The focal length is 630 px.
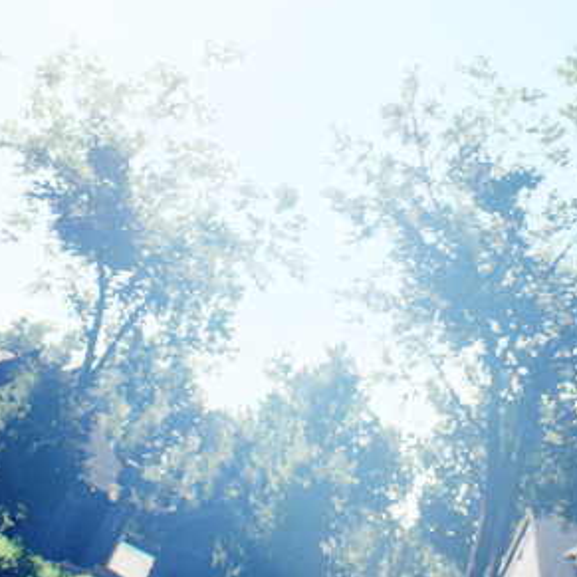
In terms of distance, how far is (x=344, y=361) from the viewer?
2658 inches

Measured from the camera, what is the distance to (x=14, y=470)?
1776 centimetres

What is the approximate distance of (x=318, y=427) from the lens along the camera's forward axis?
63774 mm

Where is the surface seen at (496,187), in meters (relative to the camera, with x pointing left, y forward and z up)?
(-7.44, 22.04, 3.70)

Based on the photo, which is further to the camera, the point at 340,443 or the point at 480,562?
the point at 340,443

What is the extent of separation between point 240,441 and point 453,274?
181 feet

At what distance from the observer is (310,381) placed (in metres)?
66.4

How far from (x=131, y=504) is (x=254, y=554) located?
2296 centimetres

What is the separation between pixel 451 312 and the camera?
24.9m

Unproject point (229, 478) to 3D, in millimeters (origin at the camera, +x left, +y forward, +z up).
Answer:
(6386, 73706, -20489)

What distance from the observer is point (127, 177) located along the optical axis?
21.1 meters

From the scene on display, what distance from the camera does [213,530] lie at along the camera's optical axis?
29.5 meters

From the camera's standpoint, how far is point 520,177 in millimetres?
19614

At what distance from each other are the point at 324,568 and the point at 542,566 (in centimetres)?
2167

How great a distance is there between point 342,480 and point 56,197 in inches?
541

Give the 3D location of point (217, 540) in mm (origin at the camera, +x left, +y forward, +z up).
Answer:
(1779, 17238, -6301)

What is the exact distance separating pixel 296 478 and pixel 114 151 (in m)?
11.0

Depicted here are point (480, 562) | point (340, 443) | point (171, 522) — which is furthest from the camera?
point (340, 443)

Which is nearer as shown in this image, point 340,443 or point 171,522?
point 171,522

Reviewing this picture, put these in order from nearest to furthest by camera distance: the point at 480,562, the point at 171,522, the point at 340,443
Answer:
the point at 480,562, the point at 171,522, the point at 340,443

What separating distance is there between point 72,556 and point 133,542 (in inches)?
1281

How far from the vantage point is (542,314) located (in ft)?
67.3
